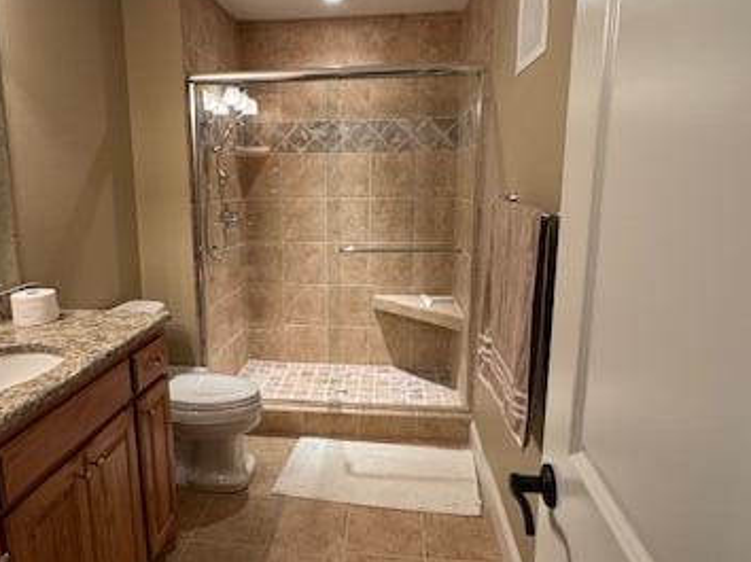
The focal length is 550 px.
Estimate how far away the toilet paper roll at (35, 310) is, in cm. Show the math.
Edge pixels: (10, 308), (60, 308)
True size ≈ 16.5 cm
Size in pixels = 60 − 10 = 50 px
Distance from the camera = focal length × true size / size in pixels = 550 × 16.5 / 50 = 181.5 cm
